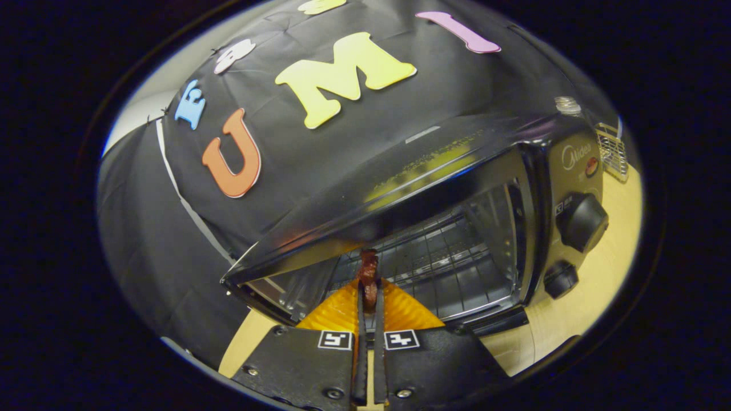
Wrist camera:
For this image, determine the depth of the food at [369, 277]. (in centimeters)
12.4 cm.
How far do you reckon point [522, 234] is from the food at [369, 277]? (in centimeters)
11.0 cm.
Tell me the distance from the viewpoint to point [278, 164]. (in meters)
0.498 m.
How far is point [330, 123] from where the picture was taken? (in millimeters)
434 mm.
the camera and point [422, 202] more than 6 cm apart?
Yes.
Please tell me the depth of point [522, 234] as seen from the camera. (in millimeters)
82 mm.
